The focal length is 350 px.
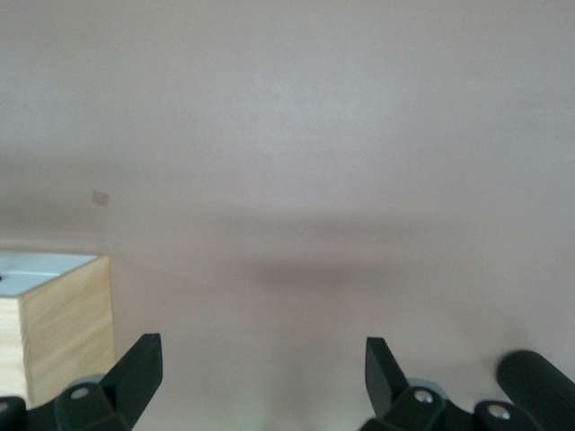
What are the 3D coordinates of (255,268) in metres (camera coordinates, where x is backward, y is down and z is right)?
(-0.631, 0.094, -0.062)

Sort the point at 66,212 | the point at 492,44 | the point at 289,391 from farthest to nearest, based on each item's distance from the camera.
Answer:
the point at 289,391 > the point at 66,212 > the point at 492,44

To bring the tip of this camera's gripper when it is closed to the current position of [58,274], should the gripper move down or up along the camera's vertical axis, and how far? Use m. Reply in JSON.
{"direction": "down", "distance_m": 0.029}

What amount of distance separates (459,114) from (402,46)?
14.4 centimetres

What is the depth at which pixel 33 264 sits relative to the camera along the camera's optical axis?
57.0 centimetres

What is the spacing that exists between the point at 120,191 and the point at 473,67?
0.630 m

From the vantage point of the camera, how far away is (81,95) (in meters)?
0.589

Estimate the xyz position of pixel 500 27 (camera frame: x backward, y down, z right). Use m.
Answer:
(-0.541, -0.298, 0.332)

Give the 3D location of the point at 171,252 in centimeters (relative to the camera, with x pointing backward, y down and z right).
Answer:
(-63.3, 6.5, -21.6)

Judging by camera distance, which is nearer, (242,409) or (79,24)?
(79,24)

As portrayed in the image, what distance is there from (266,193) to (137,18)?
35.5 centimetres

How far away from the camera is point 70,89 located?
0.587 m

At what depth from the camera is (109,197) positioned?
0.619 metres

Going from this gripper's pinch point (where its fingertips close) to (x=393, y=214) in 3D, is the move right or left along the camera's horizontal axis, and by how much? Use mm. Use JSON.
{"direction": "right", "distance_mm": 190}

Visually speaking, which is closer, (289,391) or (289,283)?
(289,283)

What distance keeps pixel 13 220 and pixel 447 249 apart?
0.790 meters

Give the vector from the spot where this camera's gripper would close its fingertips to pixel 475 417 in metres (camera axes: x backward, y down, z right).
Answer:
(0.062, 0.000, 0.066)

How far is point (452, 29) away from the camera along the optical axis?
1.786 ft

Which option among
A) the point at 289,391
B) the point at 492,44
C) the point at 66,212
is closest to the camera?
the point at 492,44

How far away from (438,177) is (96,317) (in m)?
0.646

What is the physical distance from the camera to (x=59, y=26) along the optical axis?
0.569 m

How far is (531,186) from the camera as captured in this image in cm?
58.4

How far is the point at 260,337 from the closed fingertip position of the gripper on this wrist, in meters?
0.522

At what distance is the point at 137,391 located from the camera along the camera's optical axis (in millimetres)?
126

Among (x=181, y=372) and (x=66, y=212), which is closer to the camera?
(x=66, y=212)

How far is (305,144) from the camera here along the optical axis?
58.7 centimetres

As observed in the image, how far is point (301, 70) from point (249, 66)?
8.6 cm
